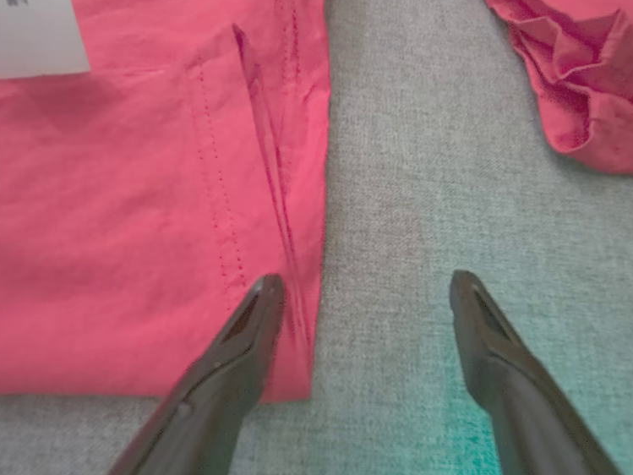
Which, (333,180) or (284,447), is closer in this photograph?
(284,447)

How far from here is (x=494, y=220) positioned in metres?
0.123

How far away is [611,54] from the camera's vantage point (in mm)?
119

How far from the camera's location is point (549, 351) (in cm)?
10.4

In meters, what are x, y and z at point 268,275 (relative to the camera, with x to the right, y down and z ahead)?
(-0.011, 0.009, 0.102)

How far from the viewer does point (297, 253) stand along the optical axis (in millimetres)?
107

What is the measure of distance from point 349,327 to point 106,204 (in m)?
0.070

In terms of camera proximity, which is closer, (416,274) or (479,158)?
(416,274)

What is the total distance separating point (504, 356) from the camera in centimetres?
7.6

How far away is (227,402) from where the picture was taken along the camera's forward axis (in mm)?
74

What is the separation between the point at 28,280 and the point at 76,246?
0.013 m

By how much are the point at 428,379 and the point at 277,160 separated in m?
0.072

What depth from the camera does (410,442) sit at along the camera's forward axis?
94 mm

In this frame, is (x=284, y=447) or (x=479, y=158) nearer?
(x=284, y=447)

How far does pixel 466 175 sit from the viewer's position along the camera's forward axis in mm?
130

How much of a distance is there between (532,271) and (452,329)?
0.032m

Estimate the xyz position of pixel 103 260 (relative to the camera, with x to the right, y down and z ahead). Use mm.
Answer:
(-52, 6, 107)

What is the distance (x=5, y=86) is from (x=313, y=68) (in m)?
0.090

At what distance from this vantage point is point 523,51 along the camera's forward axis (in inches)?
6.26

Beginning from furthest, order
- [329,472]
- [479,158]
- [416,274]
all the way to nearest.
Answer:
[479,158] > [416,274] > [329,472]

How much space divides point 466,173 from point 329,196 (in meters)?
0.046

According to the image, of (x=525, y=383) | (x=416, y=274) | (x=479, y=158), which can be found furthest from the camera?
(x=479, y=158)

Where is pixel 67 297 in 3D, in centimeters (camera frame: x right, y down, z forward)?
(-5.9, 1.4, 10.4)
